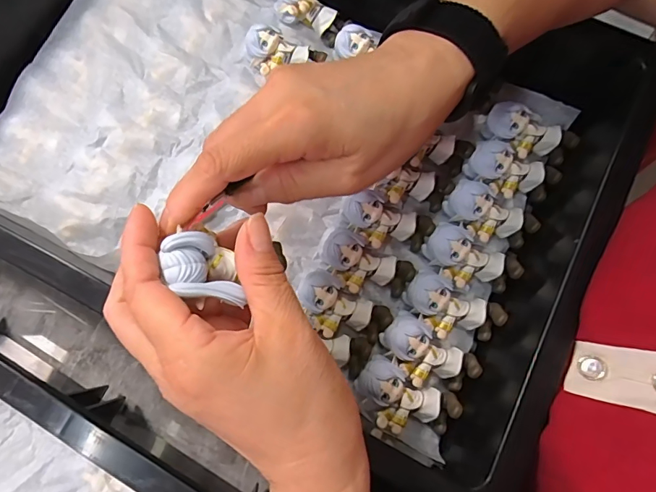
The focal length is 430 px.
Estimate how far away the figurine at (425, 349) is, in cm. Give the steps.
Edges: (394, 317), (478, 376)
Physical span ≈ 6.6 cm
Apparent span = √((478 − 394)² + (376 − 317)²) = 103 px
Distance = focal length × physical span ÷ apparent span = 430 × 6.6 ÷ 103 = 27.6 cm
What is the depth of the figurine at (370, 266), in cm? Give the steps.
Edges: (322, 245), (404, 290)
Physical span ≈ 6.5 cm
Apparent span = √((404 − 322)² + (290 − 245)²) = 94 px
Distance = focal length × physical span ÷ apparent span = 430 × 6.5 ÷ 94 = 29.7 cm
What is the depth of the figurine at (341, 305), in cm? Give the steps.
Edges: (299, 283), (382, 331)
Physical span ≈ 6.5 cm
Apparent span = √((382 − 299)² + (331 − 283)²) = 96 px
Distance = focal length × physical span ÷ apparent span = 430 × 6.5 ÷ 96 = 29.1 cm
